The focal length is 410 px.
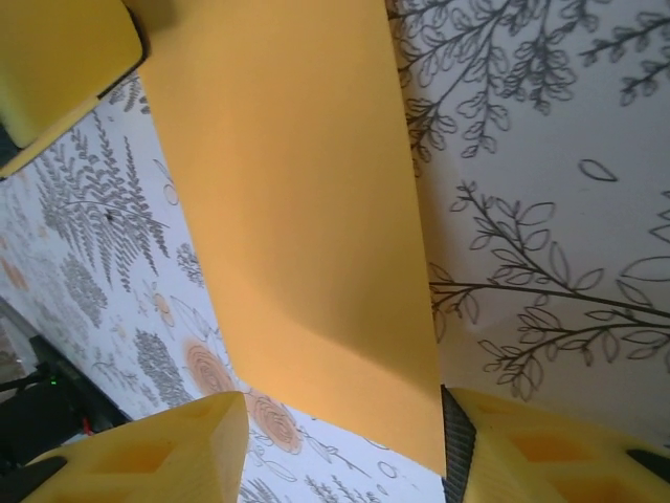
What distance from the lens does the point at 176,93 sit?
0.122 m

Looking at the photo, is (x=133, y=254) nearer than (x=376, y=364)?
No

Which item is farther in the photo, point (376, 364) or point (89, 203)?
point (89, 203)

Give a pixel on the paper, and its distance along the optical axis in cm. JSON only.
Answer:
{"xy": [304, 189], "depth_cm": 10.3}

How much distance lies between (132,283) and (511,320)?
188 mm

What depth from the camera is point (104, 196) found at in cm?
18.8

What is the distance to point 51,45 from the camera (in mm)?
82

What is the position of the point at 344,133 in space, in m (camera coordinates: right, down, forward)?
(0.001, -0.026, 0.090)

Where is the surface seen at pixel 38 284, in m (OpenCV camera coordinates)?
(-0.262, 0.029, 0.352)

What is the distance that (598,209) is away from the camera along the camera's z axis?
0.065 m

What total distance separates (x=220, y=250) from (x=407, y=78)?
0.088m

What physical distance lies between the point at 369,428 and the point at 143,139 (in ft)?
0.411

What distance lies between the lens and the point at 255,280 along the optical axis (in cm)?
13.2

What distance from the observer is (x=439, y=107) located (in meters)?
0.075

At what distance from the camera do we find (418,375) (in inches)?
4.05

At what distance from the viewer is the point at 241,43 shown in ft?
0.322

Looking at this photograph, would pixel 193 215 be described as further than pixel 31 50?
Yes

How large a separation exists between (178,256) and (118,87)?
6.5cm
